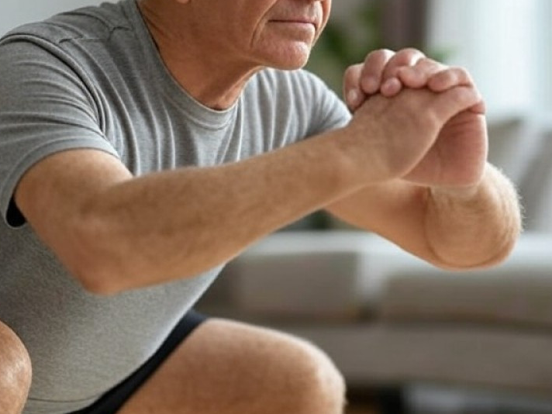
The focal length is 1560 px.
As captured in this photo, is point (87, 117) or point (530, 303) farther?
point (530, 303)

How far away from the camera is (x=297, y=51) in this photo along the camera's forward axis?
5.30 feet

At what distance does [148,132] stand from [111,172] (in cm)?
29

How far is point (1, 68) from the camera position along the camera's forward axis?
1522 millimetres

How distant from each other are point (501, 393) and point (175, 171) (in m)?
2.29

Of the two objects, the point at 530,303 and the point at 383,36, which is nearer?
the point at 530,303

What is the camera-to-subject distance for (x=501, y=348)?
11.5ft

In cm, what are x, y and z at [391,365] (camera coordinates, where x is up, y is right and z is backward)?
(-38, 28, -379)

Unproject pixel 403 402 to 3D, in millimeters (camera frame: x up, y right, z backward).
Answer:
(-504, 329, -4042)

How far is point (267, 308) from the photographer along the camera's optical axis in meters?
4.11

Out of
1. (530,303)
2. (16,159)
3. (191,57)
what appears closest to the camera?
(16,159)

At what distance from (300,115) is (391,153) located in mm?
443

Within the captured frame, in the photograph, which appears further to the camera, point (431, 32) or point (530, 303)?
point (431, 32)

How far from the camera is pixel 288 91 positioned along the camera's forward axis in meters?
1.85

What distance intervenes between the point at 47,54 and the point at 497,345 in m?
2.17

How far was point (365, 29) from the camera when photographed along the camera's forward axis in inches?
236

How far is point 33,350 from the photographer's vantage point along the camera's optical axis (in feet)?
5.52

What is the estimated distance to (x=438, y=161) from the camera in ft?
5.28

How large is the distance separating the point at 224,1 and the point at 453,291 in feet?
6.79

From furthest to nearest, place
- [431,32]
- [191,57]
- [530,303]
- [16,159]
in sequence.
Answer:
[431,32] → [530,303] → [191,57] → [16,159]

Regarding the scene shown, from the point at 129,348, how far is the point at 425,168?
1.34 feet

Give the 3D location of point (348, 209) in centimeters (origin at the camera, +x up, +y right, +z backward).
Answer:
(0, 9, -186)

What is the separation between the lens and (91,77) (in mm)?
1560
